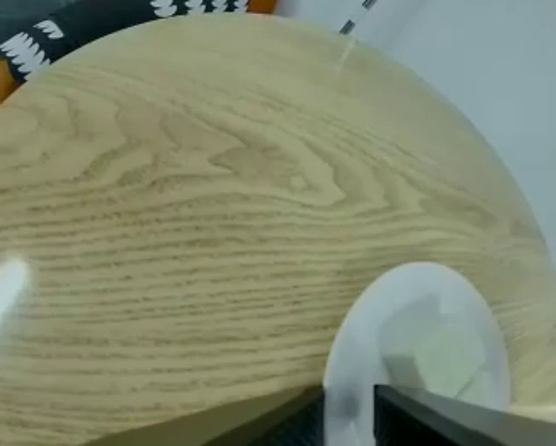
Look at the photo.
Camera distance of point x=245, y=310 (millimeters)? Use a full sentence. The distance between the camera and point x=245, y=310 comes out to 103 mm.
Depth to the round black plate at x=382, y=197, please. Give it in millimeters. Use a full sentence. I don't see the round black plate anywhere in the frame.
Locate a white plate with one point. x=422, y=361
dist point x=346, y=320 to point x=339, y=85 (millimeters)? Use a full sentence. In the real scene, point x=346, y=320 and point x=339, y=85 are separated by 171 mm, point to point.
